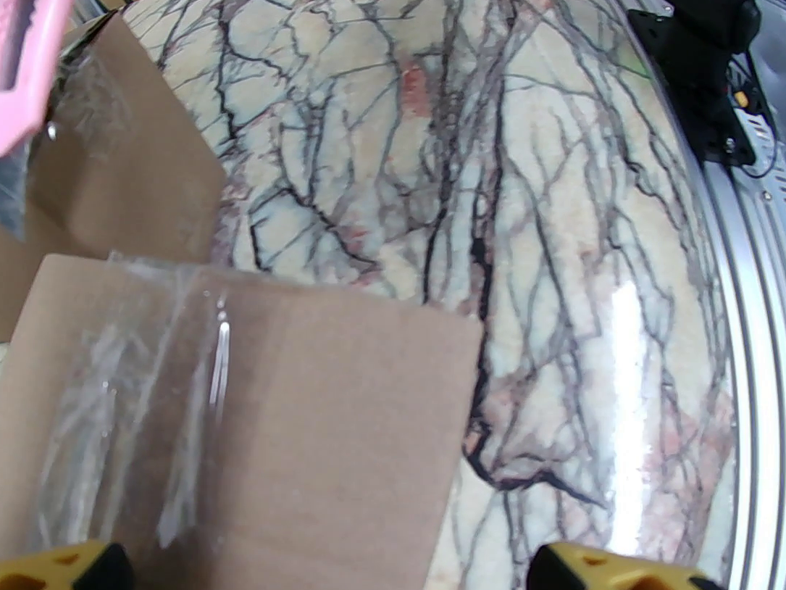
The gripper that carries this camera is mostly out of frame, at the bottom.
What depth would a depth sensor at the camera report for the small taped cardboard express box at (127, 177)?
A) 34 centimetres B) 15 centimetres C) 10 centimetres D) 22 centimetres
D)
To point the jaws dead-on at the small taped cardboard express box at (127, 177), how much should they move horizontally and vertically in the end effector's frame?
A) right 9 centimetres; down 5 centimetres B) left 9 centimetres; down 5 centimetres C) left 9 centimetres; up 5 centimetres D) right 9 centimetres; up 5 centimetres
C)
What left-right shift would put the TCP in line with the pink cutter at (27, 22)?
A) right 7 centimetres B) left 7 centimetres
B)
Give the depth of the pink cutter at (27, 22) relative to the camera.
A) 16 centimetres B) 9 centimetres C) 32 centimetres
B)
